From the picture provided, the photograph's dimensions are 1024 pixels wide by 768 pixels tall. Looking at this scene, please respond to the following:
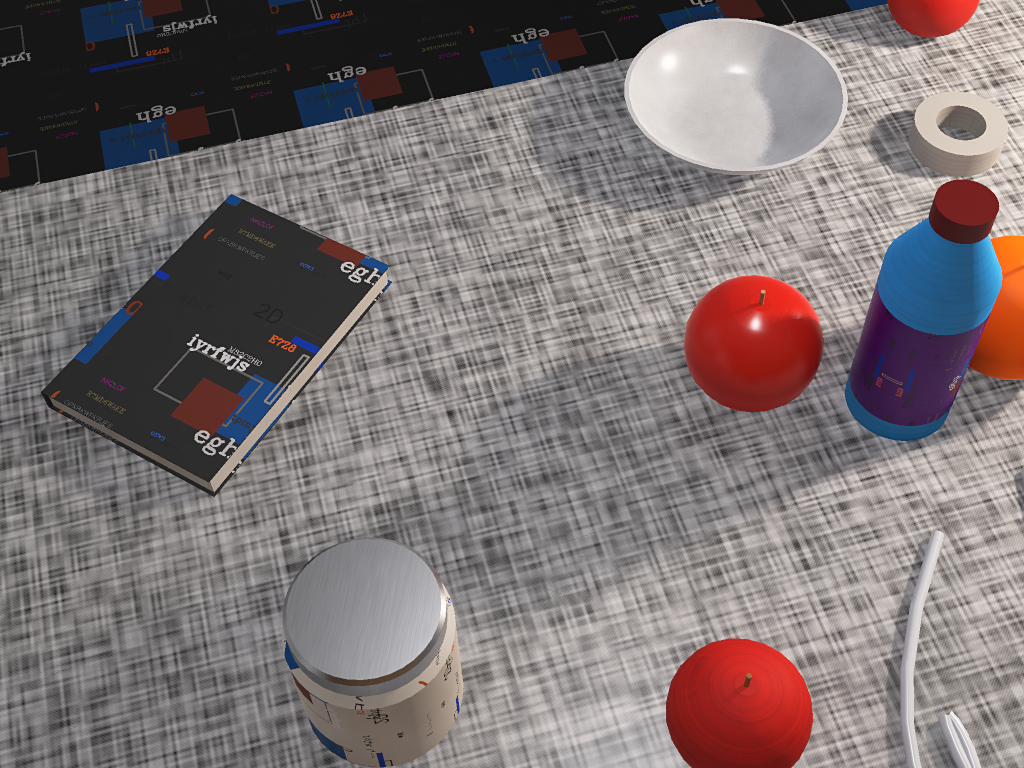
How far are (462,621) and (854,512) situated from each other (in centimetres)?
21.9

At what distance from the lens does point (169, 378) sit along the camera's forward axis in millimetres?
783

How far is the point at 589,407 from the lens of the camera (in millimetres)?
784

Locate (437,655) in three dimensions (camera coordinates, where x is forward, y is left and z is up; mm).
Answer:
(610, 33, -121)

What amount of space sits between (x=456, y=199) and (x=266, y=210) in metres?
0.121

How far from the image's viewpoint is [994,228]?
857 mm

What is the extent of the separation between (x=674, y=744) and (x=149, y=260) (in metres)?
0.446

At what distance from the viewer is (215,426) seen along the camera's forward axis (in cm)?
76.3

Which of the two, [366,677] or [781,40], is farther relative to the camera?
[781,40]

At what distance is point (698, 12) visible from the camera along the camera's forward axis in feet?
7.605

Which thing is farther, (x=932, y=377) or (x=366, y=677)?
(x=932, y=377)

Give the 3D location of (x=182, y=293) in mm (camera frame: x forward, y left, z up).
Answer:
(820, 197, 54)

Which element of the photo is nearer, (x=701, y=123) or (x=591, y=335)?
(x=591, y=335)

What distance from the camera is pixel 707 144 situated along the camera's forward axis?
2.951 ft

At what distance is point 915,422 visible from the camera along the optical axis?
2.465 feet

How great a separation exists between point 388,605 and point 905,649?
0.267 meters

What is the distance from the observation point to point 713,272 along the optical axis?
841mm
